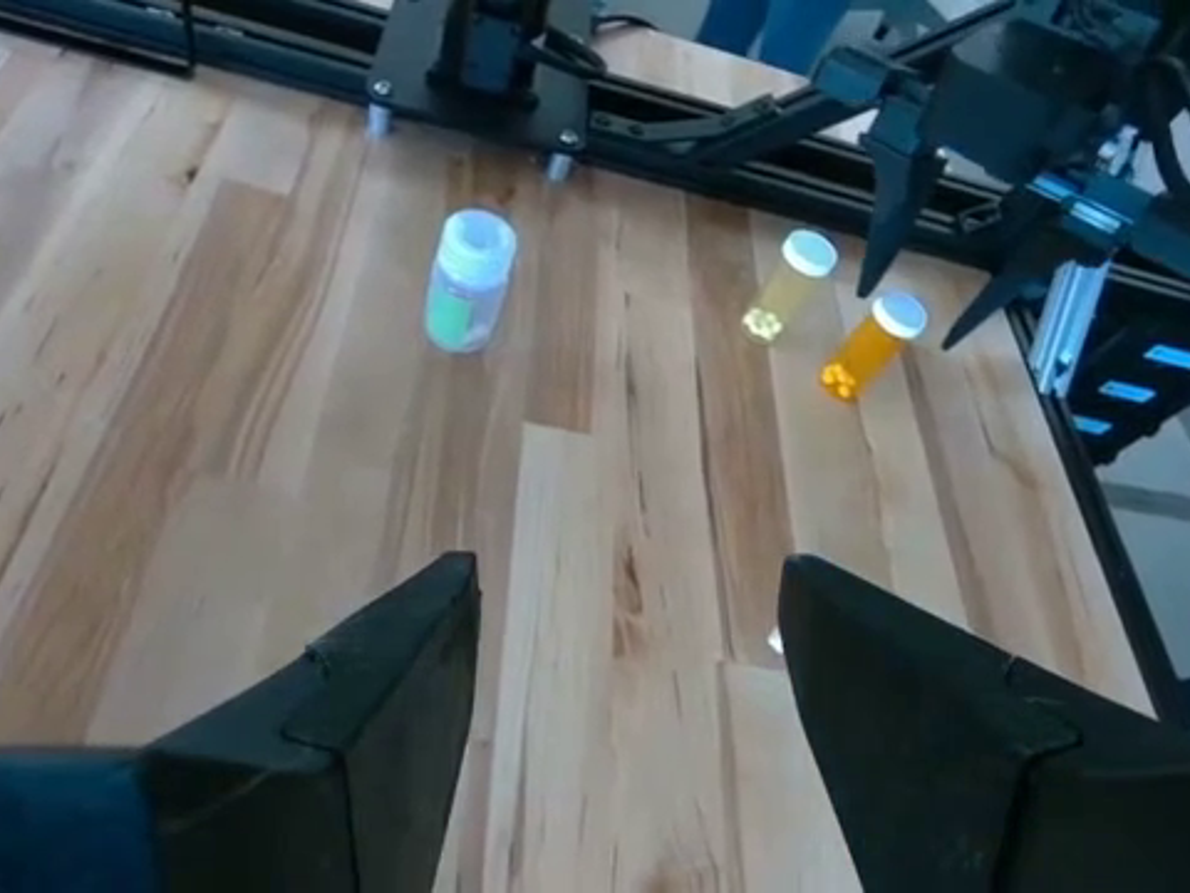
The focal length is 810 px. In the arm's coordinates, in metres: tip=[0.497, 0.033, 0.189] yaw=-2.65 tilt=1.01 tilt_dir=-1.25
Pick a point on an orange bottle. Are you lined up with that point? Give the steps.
Orange bottle: at (868, 346)
Going straight down, the gripper lands at: (455, 858)
Offset right in the picture: about 0.187 m
Offset up in the picture: about 0.240 m
Picture right, in the arm's axes = (cos(yaw), sin(yaw)) = (cos(-2.65), sin(-2.65)) = (-0.882, -0.472)
Picture up, in the arm's axes = (-sin(yaw), cos(yaw)) = (0.472, -0.882)
Move = offset right * picture right + offset up * picture up = 0.187 * (-0.882, -0.472) + 0.240 * (0.472, -0.882) = (-0.052, -0.300) m
Target = tip + move = (0.497, 0.033) + (-0.052, -0.300) = (0.445, -0.267) m
Length of the move = sqrt((-0.052)^2 + (-0.300)^2) = 0.304 m
Lined up (within 0.02 m)? 0.304 >= 0.02, so no
